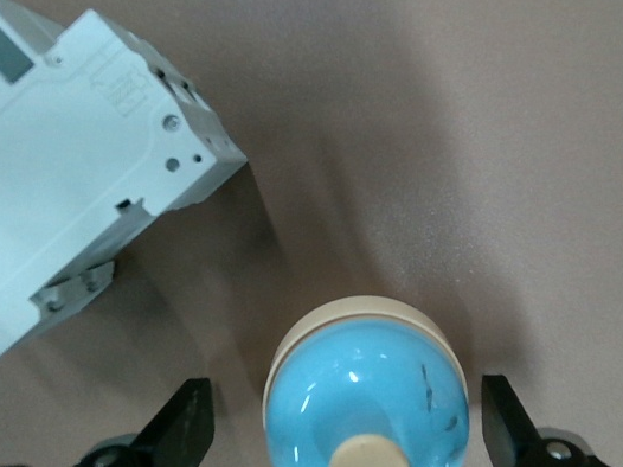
the white breaker block seen at column 90, row 193 relative offset (hand frame)	left: 55 mm, then up: 72 mm, then back: 51 mm
the bell seen at column 368, row 400 distance from fingertips	52 mm
